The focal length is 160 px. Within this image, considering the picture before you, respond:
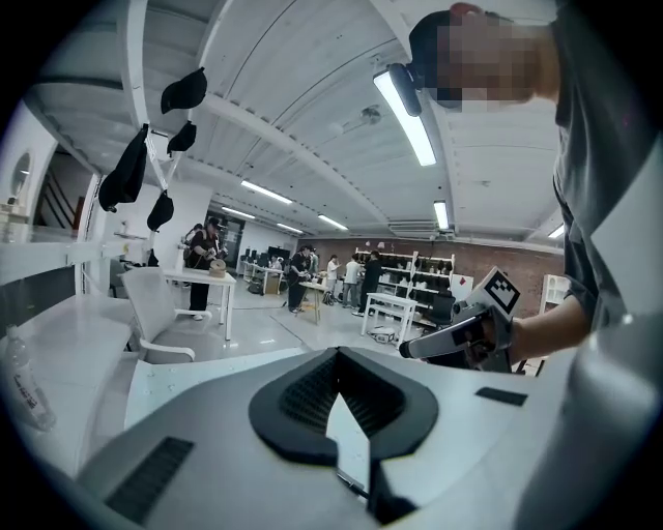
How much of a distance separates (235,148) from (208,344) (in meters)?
3.131

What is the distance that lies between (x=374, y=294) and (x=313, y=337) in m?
1.302

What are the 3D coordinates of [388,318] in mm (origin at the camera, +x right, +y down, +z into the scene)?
(1569, 1438, 4203)

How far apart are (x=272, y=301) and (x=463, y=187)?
4.702 metres

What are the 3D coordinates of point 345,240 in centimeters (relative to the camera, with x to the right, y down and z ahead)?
(38.9, -90.1, 510.8)

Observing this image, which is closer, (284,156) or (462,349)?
(462,349)

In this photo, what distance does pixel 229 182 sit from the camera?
10.340 feet

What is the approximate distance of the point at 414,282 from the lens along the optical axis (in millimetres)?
3911

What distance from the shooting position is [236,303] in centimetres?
292.0

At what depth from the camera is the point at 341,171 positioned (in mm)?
2643

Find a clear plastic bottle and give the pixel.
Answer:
[26,387]

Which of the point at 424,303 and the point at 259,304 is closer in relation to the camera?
the point at 259,304

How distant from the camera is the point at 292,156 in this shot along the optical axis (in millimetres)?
2162

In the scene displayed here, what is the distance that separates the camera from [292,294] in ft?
10.538

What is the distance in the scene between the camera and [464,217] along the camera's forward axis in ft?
9.861

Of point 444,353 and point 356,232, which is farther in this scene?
point 356,232

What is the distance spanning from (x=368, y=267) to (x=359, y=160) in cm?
256.6

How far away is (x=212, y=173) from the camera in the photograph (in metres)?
2.710
